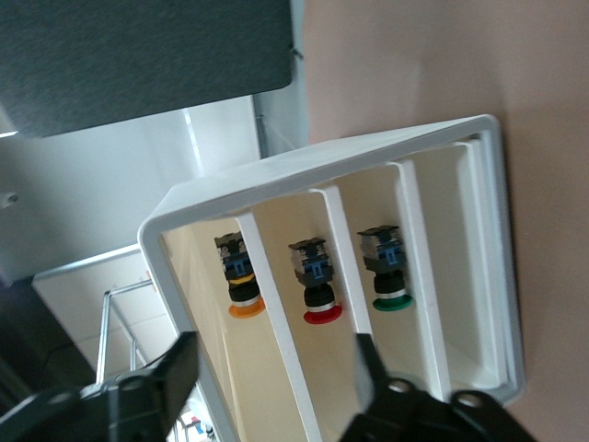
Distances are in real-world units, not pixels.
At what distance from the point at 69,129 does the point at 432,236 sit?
2.698 m

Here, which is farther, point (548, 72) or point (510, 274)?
point (510, 274)

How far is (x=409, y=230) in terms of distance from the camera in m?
0.301

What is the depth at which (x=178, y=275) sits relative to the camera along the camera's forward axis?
10.28 inches

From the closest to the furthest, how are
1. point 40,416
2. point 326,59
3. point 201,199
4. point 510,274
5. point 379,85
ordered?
point 40,416, point 201,199, point 510,274, point 379,85, point 326,59

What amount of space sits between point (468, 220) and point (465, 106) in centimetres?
10.6

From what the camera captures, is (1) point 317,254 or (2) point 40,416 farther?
(1) point 317,254

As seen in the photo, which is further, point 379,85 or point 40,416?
point 379,85

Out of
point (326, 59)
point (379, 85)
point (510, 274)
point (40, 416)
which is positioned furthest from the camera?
point (326, 59)

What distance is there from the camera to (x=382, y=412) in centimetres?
9.6

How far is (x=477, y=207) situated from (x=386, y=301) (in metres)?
0.119

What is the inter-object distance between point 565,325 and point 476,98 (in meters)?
0.207

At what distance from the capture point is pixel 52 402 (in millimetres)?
100

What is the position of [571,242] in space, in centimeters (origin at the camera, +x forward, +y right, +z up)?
(26.8, 20.8, -1.3)

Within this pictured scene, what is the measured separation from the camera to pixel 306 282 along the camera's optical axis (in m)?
0.335

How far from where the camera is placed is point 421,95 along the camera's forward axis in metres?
0.383

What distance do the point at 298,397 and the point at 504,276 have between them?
0.212 meters

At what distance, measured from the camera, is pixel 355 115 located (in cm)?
53.4

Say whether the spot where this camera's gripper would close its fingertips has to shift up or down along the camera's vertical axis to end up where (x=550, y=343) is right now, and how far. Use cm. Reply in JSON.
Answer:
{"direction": "down", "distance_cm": 4.3}

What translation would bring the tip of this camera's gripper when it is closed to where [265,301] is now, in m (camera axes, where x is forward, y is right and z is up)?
(0.100, -0.013, 0.005)

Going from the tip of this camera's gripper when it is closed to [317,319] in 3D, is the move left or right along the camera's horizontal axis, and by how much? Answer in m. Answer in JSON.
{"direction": "right", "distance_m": 0.030}

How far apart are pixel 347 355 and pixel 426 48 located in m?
0.326

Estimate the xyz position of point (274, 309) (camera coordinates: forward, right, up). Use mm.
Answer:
(267, -17, -63)

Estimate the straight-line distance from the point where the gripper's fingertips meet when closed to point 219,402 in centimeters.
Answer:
13.9

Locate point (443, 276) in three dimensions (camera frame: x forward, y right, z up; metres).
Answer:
(0.388, 0.159, -0.056)

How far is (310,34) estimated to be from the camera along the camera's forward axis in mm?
603

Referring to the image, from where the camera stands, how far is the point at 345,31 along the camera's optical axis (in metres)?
0.493
